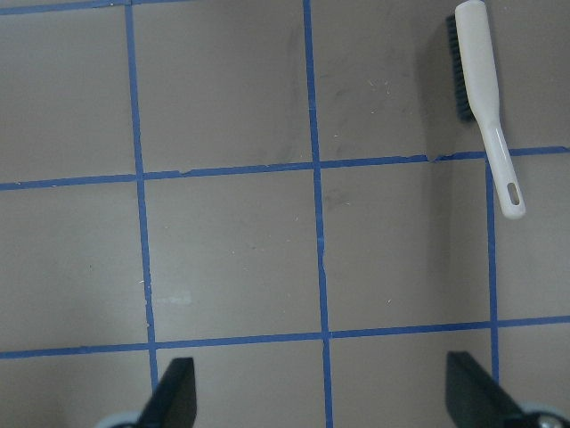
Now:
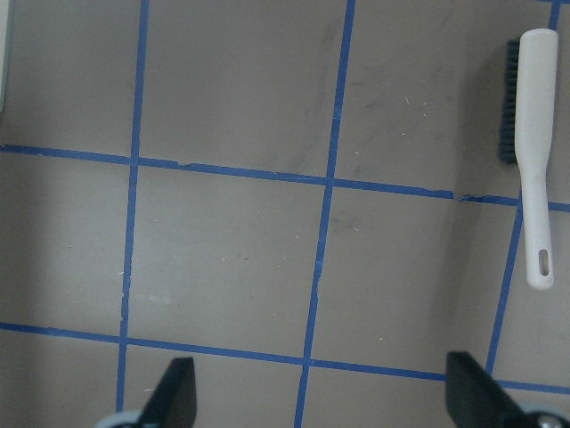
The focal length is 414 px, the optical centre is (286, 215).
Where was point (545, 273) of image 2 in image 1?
[516, 202]
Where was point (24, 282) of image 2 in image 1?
[52, 307]
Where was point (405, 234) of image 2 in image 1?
[392, 200]
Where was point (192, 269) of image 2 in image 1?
[207, 266]
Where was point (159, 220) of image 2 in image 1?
[170, 226]
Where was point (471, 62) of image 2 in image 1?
[418, 42]
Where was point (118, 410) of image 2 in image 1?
hidden
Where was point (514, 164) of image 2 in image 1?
[472, 119]
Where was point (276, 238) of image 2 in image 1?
[278, 224]
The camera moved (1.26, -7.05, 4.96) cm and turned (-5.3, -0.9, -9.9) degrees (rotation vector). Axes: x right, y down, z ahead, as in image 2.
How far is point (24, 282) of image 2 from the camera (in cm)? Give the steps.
In image 1: (52, 307)
Lens distortion: small
With the camera's turn undone = (52, 307) rotated by (5.3, 0.9, 9.9) degrees = (54, 227)
Disparity in y = 227 - 282 = -55 px
Pixels from centre = 227 - 215 = 12 px
Depth = (focal length * move down - pixels from centre * move ahead) / disparity = (414 * (-7.05) - 12 * 4.96) / (-55) = (-2918.7 - 59.52) / (-55) = -2978.22 / (-55) = 54.1 cm
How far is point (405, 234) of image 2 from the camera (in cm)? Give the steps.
In image 1: (392, 200)
Lens distortion: small
With the camera's turn undone = (392, 200) rotated by (5.3, 0.9, 9.9) degrees = (404, 181)
Disparity in y = 181 - 234 = -53 px
Pixels from centre = 181 - 215 = -34 px
Depth = (focal length * move down - pixels from centre * move ahead) / disparity = (414 * (-7.05) - (-34) * 4.96) / (-53) = (-2918.7 - (-168.64)) / (-53) = -2750.06 / (-53) = 51.9 cm
